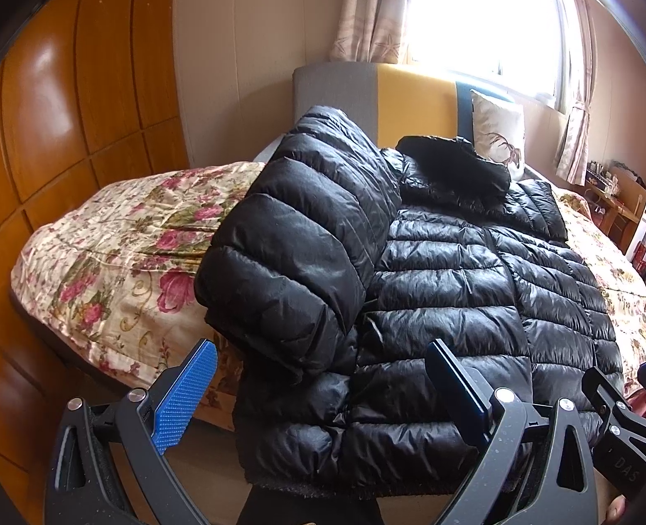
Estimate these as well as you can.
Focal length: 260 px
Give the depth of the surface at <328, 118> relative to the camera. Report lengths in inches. 9.5 inches
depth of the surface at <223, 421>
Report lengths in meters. 0.173 meters
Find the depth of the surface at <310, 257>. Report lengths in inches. 5.9 inches
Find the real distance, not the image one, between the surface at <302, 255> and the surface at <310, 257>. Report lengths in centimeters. 0.5 centimeters
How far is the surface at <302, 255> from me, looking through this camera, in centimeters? 14.6 centimeters
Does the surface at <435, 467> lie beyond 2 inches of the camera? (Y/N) Y
